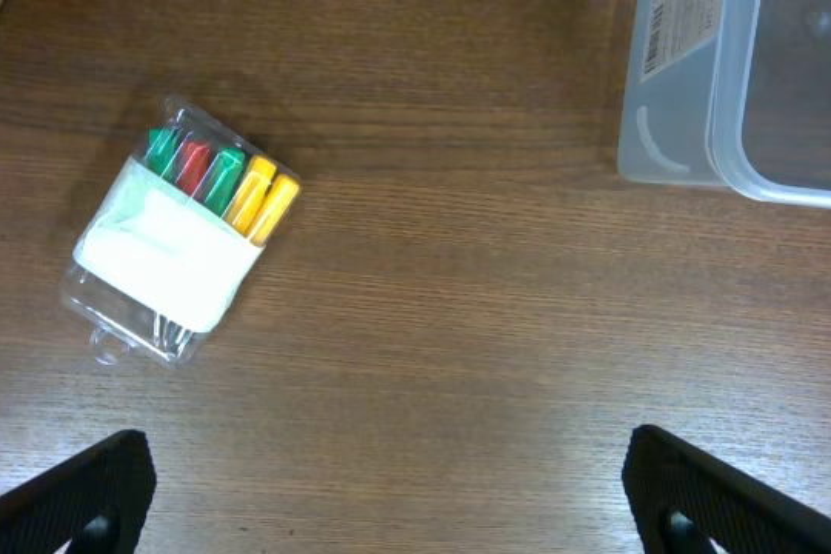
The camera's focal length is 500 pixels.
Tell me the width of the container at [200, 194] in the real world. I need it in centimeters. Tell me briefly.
About 6.9 centimetres, judging by the image.

